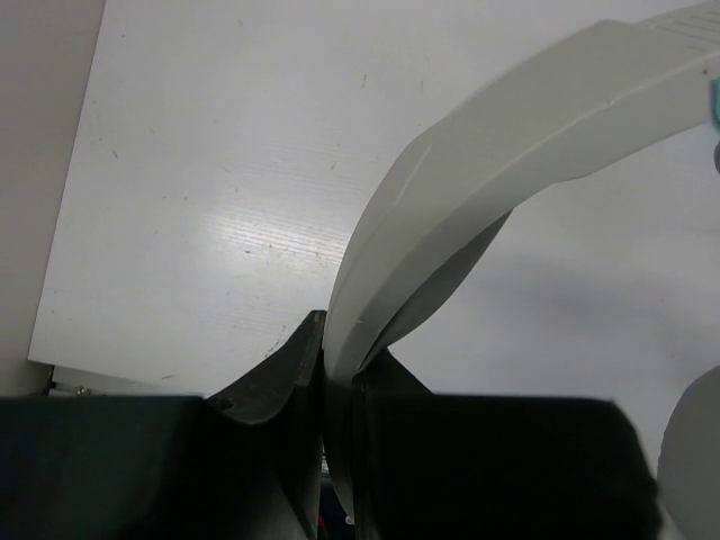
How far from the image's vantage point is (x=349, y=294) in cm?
9.3

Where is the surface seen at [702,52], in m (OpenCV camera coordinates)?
(0.048, -0.031, 0.062)

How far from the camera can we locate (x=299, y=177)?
0.49 metres

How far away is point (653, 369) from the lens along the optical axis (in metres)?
0.48

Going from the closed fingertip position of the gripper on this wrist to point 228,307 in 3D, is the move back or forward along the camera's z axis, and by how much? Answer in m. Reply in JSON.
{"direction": "forward", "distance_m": 0.330}

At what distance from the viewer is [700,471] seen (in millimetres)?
159

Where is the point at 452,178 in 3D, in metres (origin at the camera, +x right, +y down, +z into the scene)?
(0.016, -0.017, 0.077)

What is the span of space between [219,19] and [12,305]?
375 millimetres

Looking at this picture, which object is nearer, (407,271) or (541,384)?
(407,271)

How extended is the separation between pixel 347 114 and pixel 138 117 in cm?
23.1

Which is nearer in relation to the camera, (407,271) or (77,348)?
(407,271)

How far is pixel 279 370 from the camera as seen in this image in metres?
0.09

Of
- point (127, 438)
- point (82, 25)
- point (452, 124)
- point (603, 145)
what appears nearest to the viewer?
point (127, 438)

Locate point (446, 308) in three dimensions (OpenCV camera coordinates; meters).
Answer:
(0.093, 0.038, 0.481)

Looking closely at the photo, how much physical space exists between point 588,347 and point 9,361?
61.5cm

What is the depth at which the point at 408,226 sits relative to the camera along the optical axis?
8.1cm

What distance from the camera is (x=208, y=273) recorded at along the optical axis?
18.92 inches

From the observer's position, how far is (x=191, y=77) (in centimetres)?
48.8

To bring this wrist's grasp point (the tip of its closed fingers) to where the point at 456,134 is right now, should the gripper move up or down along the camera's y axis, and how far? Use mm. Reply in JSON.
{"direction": "up", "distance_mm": 43}

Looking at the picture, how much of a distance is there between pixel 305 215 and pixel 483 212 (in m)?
0.42

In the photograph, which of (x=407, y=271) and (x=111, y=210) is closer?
(x=407, y=271)

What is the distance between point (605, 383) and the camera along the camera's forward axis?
48.1 centimetres

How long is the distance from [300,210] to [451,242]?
1.379ft

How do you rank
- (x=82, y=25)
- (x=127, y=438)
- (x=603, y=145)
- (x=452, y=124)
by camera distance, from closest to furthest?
(x=127, y=438) < (x=603, y=145) < (x=452, y=124) < (x=82, y=25)

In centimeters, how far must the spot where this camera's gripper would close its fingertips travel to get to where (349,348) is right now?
5.8

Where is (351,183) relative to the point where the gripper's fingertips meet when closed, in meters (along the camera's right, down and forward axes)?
(-0.003, -0.116, 0.337)

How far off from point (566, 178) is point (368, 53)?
0.48 m
